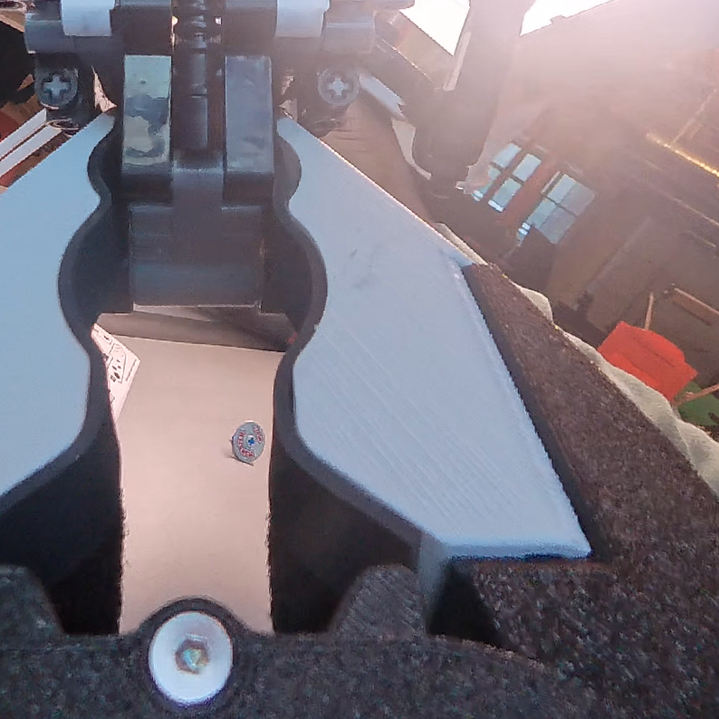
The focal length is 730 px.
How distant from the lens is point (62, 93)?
4.22 inches

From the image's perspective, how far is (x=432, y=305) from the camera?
0.306 ft

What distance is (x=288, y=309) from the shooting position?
112mm

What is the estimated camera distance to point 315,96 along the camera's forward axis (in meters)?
0.119

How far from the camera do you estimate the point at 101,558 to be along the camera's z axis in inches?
10.82

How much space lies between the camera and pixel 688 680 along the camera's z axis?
0.068m

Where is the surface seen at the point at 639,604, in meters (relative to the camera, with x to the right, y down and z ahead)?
(0.021, 0.018, 0.071)

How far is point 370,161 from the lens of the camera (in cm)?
35.7

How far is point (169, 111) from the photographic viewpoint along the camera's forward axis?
0.333 feet

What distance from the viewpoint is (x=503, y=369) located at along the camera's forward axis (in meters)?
0.088
